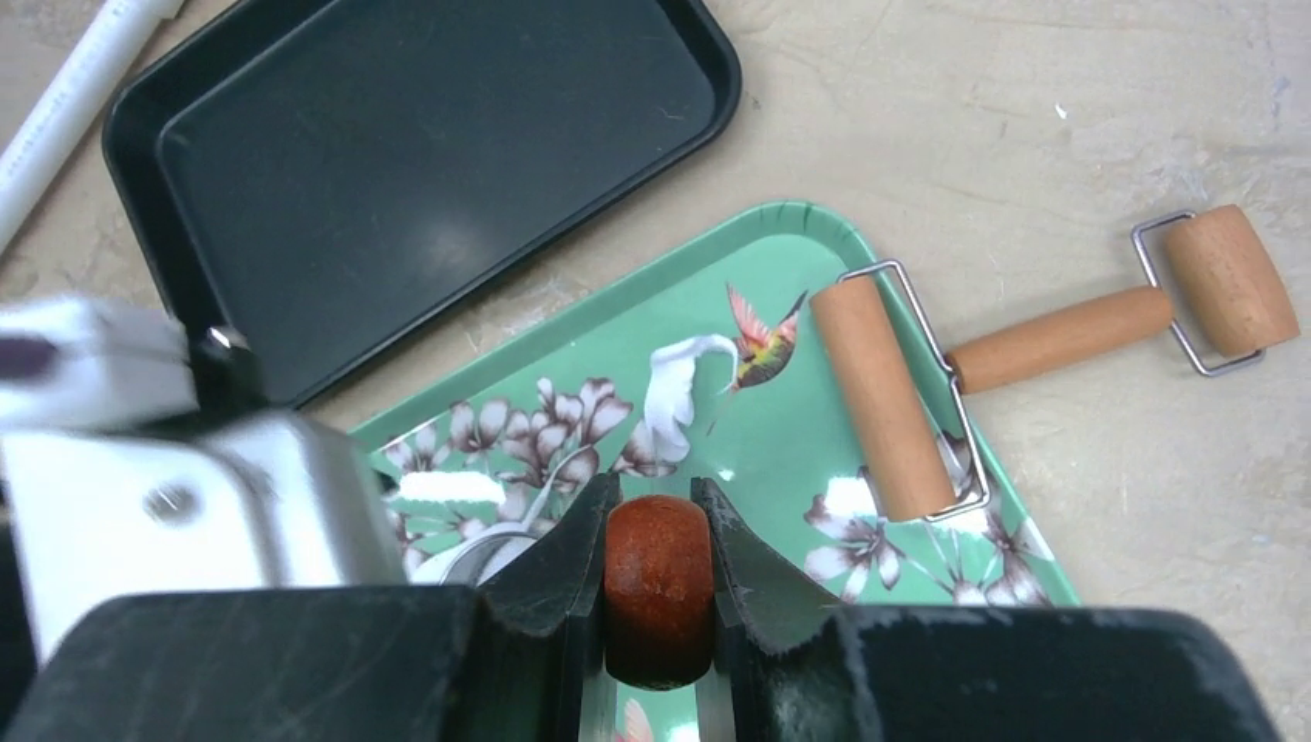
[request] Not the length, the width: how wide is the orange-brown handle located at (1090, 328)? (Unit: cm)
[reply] 2.2 cm
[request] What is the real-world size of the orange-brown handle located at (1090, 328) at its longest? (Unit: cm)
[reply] 9.4 cm
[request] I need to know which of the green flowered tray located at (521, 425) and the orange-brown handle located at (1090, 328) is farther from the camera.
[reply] the green flowered tray
